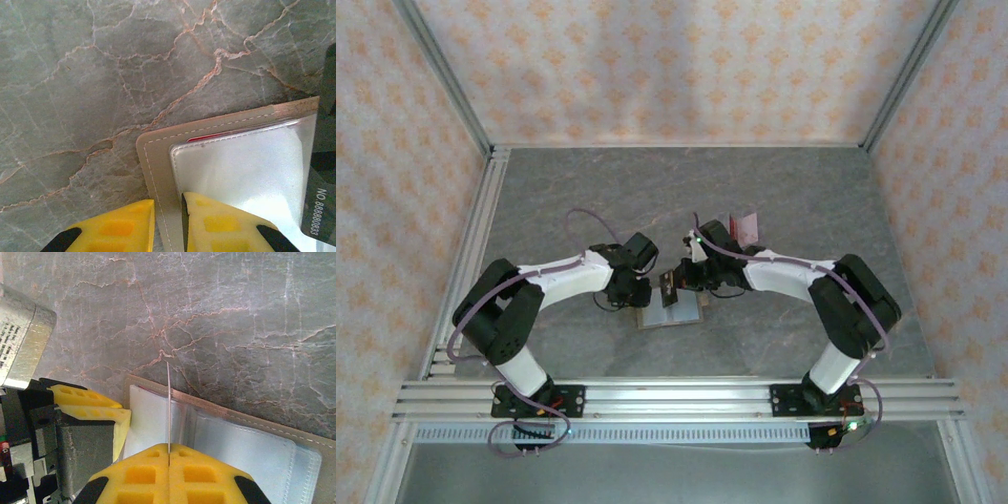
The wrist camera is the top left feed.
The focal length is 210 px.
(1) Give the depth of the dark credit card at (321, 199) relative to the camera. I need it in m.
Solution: Depth: 0.088 m.
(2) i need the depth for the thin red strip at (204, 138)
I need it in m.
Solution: Depth: 0.087 m.
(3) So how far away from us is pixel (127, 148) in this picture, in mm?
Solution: Roughly 86 mm from the viewpoint.
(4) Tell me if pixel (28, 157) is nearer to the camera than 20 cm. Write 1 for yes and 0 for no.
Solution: 1
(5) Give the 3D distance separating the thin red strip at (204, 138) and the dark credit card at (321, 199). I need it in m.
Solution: It's about 0.058 m.
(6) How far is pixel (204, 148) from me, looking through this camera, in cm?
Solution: The camera is 8.7 cm from pixel (204, 148).
